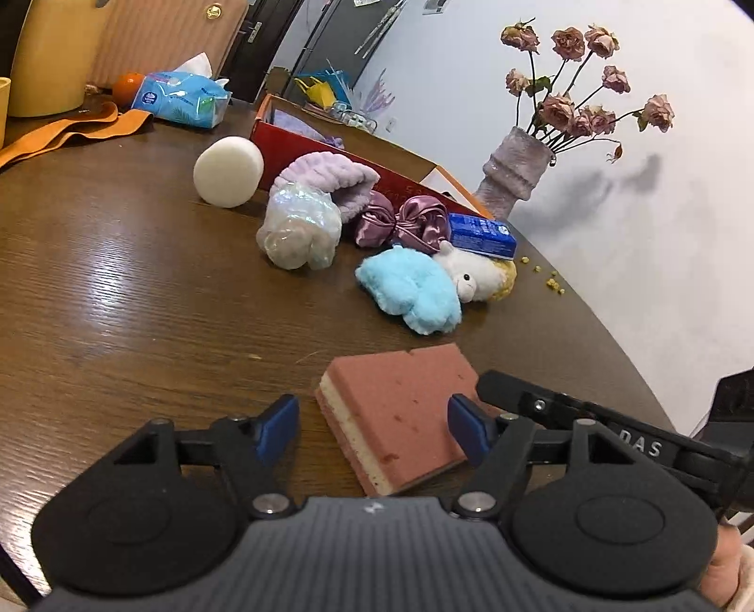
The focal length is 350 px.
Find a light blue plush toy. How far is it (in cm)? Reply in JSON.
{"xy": [406, 283], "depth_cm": 27.1}
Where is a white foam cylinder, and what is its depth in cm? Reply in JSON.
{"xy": [229, 171], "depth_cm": 25.7}
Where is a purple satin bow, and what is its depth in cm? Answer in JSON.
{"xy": [420, 226], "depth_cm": 37.3}
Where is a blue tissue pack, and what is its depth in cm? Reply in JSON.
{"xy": [475, 234], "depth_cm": 34.9}
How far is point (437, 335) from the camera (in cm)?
29.1
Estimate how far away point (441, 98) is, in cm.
146.3
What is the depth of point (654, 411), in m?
0.469
